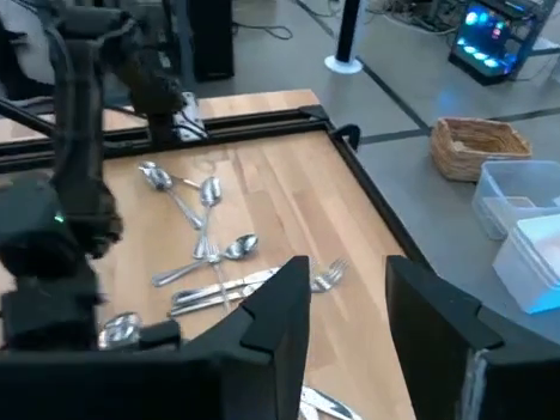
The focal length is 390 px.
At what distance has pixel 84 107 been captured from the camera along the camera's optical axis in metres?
0.431

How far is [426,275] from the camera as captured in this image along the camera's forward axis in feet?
0.290

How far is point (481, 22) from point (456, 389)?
3.726 meters

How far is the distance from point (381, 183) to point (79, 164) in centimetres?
186.6

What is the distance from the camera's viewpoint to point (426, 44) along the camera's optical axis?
353.6cm

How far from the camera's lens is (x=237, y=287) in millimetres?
621

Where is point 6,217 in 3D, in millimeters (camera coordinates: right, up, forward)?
(-207, -5, 313)

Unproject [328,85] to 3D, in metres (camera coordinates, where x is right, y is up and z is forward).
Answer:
(0.363, 0.921, 2.859)

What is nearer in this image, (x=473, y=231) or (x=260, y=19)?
(x=473, y=231)

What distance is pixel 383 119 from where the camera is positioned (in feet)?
8.490

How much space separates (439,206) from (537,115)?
1514mm

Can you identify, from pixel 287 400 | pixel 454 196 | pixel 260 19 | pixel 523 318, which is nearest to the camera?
pixel 287 400

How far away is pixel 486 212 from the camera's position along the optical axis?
75.32 inches

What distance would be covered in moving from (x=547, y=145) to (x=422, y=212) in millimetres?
1298

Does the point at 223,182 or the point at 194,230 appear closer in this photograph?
the point at 194,230

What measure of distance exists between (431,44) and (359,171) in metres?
3.342

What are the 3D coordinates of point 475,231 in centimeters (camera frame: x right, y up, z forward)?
(99.7, -10.9, 190.2)

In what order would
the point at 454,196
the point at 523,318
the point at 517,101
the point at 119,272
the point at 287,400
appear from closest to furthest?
1. the point at 287,400
2. the point at 119,272
3. the point at 523,318
4. the point at 454,196
5. the point at 517,101

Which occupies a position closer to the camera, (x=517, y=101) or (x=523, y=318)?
(x=523, y=318)

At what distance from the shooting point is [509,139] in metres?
2.152

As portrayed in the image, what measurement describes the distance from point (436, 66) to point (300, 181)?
2.974m

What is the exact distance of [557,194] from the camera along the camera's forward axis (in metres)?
1.871

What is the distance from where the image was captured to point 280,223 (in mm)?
724
